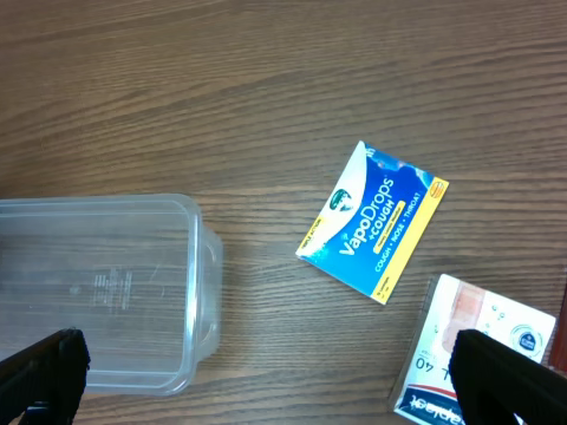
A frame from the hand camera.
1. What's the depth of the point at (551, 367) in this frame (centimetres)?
It's 30.1 centimetres away.
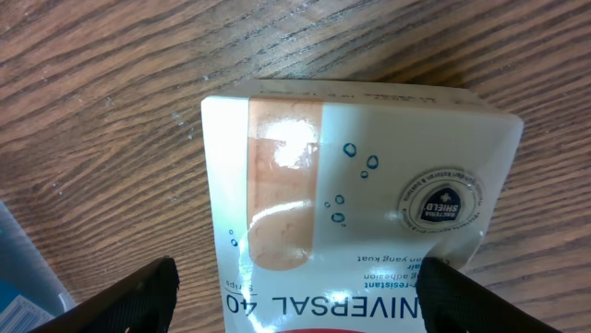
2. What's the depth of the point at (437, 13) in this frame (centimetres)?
It's 9.4 centimetres away.
